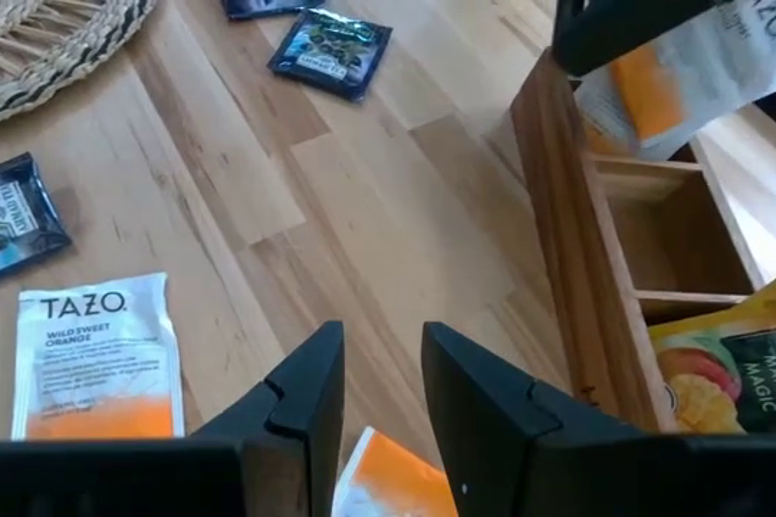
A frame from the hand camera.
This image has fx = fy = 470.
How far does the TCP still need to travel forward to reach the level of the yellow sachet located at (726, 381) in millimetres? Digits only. 69
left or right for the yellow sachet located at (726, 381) right
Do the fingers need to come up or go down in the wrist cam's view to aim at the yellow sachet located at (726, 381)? down
